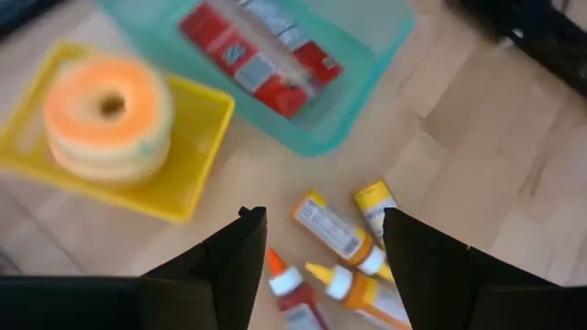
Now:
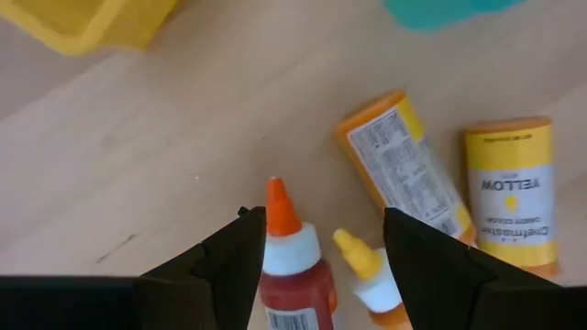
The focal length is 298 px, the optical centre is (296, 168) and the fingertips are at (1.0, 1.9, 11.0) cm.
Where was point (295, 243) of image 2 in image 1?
[287, 275]
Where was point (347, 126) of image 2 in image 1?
[293, 211]
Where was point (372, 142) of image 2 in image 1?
[305, 215]
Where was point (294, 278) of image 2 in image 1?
[291, 292]
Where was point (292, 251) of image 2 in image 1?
[286, 279]
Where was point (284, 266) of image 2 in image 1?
[284, 288]
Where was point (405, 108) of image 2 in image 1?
[314, 195]
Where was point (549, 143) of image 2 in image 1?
[387, 188]
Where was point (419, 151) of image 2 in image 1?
[327, 211]
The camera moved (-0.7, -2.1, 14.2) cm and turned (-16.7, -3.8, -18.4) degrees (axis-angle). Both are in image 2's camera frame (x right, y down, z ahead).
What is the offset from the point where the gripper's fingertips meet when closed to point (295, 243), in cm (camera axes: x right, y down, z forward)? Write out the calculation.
Match in image 1: (287, 275)
Lens distortion: small
Without the rotation = (287, 275) rotated by (16.7, 3.8, 18.4) degrees = (289, 180)
Shift in y = 180 - 243 = -63 px
Pixels from centre = 180 - 168 = 12 px
Depth = (focal length * move down - pixels from centre * move ahead) / shift = (298 * (-2.1) - 12 * 14.2) / (-63) = (-625.8 - 170.4) / (-63) = -796.2 / (-63) = 12.6 cm
Right of the camera = (x - centre x) * depth / focal length = (295 - 296) * 12.6 / 298 = 0.0 cm
Down from the camera = (y - centre y) * depth / focal length = (243 - 168) * 12.6 / 298 = 3.2 cm
Offset = (right, down, depth) - fingertips = (0.0, 3.2, 12.6) - (1.0, 1.9, 11.0) = (-1.0, 1.3, 1.6) cm
If I closed now, would that point be between the fingertips? maybe
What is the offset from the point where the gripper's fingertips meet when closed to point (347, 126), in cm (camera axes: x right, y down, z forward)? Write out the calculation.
Match in image 1: (293, 211)
Lens distortion: small
Without the rotation = (293, 211) rotated by (16.7, 3.8, 18.4) degrees = (313, 125)
Shift in x = 313 - 347 = -34 px
Pixels from centre = 313 - 296 = 17 px
Depth = (focal length * move right - pixels from centre * move ahead) / shift = (298 * (-0.7) - 17 * 14.2) / (-34) = (-208.6 - 241.4) / (-34) = -450 / (-34) = 13.2 cm
Right of the camera = (x - centre x) * depth / focal length = (347 - 296) * 13.2 / 298 = 2.3 cm
Down from the camera = (y - centre y) * depth / focal length = (126 - 168) * 13.2 / 298 = -1.9 cm
Offset = (right, down, depth) - fingertips = (2.3, -1.9, 13.2) - (1.0, 1.9, 11.0) = (1.3, -3.8, 2.2) cm
If I closed now, would that point be between the fingertips? no
